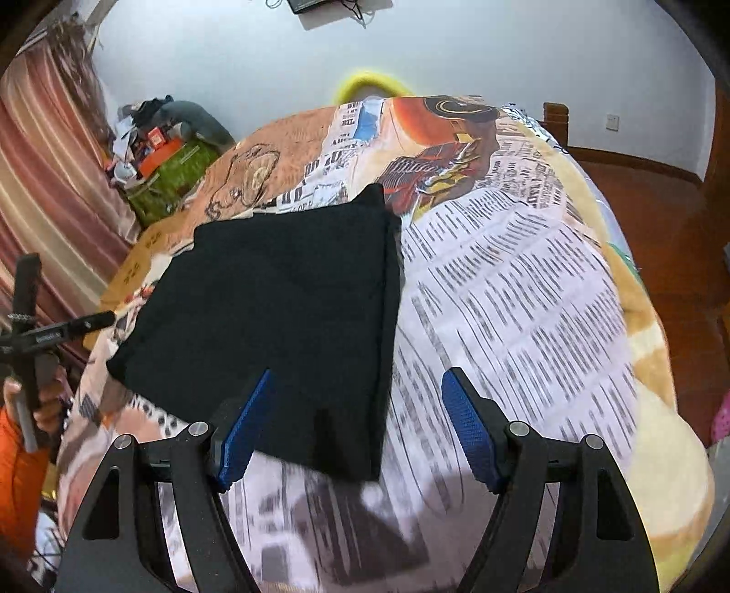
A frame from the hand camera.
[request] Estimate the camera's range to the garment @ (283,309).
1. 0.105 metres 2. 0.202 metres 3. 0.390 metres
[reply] 2. 0.202 metres
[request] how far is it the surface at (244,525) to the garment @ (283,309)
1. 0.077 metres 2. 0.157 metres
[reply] 2. 0.157 metres
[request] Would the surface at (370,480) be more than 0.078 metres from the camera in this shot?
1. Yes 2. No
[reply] 1. Yes
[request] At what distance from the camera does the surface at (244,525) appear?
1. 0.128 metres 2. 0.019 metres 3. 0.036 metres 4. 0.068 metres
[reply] 1. 0.128 metres
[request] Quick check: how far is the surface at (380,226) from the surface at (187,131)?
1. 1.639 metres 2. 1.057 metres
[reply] 1. 1.639 metres
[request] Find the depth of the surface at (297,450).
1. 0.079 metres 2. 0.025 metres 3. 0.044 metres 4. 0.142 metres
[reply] 4. 0.142 metres
